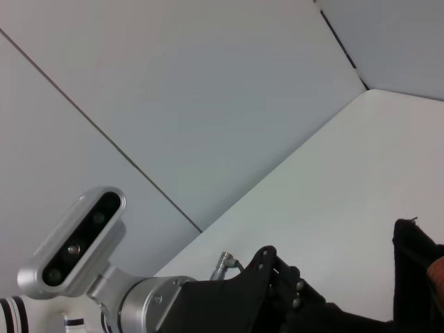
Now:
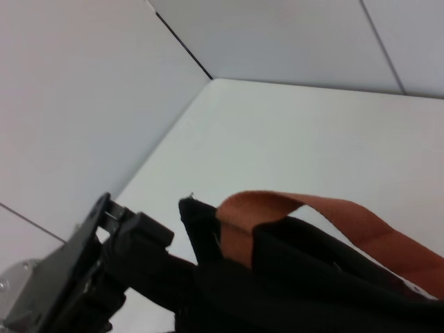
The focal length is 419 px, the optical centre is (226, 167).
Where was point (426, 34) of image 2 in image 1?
out of view
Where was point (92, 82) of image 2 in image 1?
[248, 76]
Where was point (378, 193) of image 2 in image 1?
out of view
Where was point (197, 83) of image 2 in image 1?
[352, 91]
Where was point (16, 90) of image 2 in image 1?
[180, 74]
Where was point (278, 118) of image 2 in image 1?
out of view
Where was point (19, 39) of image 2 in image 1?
[192, 27]
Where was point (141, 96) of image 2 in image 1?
[291, 95]
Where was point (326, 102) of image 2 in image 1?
out of view
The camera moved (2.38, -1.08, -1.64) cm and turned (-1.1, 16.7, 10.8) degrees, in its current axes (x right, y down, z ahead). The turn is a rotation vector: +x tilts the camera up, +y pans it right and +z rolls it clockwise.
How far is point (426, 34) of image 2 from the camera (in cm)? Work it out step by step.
Match in image 1: out of view, so can't triangulate
Depth by eye ≈ 40.4 cm
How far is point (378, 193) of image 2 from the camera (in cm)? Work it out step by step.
Match in image 1: out of view, so can't triangulate
Depth by eye ≈ 43.8 cm
